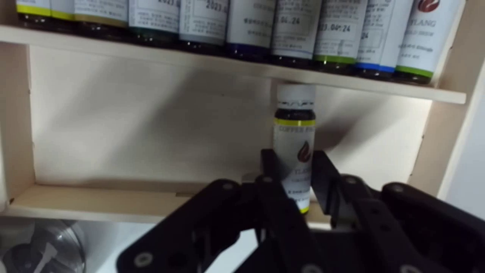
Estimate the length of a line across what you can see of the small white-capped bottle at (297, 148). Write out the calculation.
Real span ≈ 2.3 cm
Endpoints: (272, 147), (313, 149)
Apparent span = √((313 − 272)² + (149 − 147)²) = 41 px
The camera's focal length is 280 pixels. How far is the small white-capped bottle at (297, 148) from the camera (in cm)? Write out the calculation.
Depth = focal length × real span / apparent span = 280 × 2.3 / 41 = 15.7 cm
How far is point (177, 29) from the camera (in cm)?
13.6
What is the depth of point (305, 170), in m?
0.159
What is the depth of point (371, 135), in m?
0.182
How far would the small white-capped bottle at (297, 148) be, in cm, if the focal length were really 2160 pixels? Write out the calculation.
Depth = focal length × real span / apparent span = 2160 × 2.3 / 41 = 121.2 cm
